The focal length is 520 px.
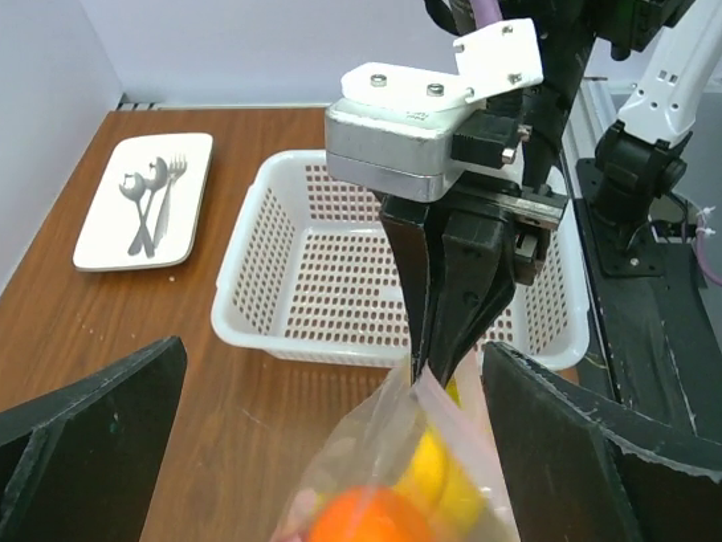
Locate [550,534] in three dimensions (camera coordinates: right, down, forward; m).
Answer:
(0.036, 0.050, 0.097)

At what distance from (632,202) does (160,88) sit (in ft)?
2.590

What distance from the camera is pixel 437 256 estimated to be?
0.750ft

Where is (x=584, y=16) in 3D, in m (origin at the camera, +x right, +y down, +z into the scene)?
(0.105, -0.120, 0.240)

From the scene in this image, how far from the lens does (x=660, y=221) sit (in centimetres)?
63.2

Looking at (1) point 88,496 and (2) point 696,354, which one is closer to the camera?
(1) point 88,496

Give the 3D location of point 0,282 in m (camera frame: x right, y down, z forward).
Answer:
(-0.468, 0.015, 0.662)

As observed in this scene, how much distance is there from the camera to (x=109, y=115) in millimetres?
872

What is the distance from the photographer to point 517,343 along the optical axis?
562mm

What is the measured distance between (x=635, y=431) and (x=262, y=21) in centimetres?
85.8

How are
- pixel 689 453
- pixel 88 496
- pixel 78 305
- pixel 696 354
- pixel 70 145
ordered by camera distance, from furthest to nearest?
pixel 70 145 → pixel 78 305 → pixel 696 354 → pixel 88 496 → pixel 689 453

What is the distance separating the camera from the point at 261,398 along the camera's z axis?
1.805 feet

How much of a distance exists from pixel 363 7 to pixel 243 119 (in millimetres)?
257

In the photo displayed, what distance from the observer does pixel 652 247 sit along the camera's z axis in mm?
618

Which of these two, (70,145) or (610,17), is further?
(70,145)

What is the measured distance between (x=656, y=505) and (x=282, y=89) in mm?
924

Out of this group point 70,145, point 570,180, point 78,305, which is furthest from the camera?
point 70,145

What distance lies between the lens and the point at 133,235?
688 millimetres

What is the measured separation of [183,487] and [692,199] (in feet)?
2.280

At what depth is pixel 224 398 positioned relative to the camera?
55.3 centimetres

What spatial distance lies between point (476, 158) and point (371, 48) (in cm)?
74.6

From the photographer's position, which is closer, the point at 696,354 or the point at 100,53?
the point at 696,354

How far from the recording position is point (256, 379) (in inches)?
22.19
